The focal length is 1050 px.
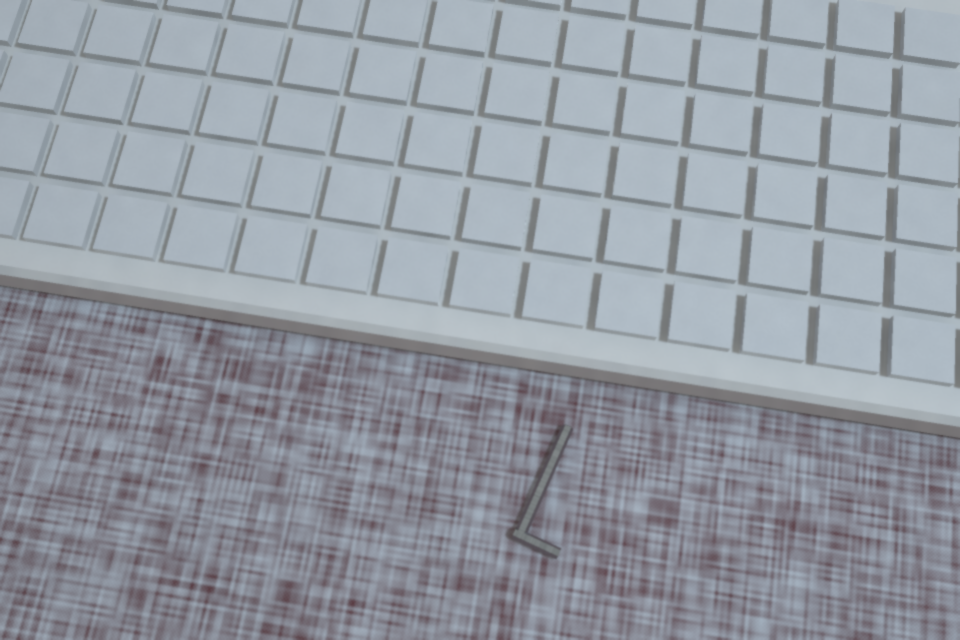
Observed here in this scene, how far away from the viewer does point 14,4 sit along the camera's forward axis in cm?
30.0

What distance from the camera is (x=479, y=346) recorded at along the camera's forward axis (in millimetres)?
273

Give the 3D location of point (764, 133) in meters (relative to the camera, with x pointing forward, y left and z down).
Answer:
(0.290, -0.078, -0.051)

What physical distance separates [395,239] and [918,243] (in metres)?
0.139

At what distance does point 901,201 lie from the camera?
283 millimetres

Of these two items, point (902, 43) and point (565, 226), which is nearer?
point (565, 226)

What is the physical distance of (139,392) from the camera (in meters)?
0.282

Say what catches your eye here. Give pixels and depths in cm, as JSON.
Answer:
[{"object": "hex key", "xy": [538, 497], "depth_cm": 27.1}]

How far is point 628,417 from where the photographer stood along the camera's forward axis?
0.281 m

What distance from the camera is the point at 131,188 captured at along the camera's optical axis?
0.284 metres

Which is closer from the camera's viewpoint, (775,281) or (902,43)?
(775,281)

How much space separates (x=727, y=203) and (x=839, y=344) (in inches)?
1.86

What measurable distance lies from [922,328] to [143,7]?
23.3 centimetres

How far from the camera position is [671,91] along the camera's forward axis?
0.963 ft

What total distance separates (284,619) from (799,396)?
0.142m

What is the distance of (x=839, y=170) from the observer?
0.949 feet

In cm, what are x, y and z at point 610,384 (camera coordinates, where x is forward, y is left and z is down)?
(28.4, -3.5, 1.7)
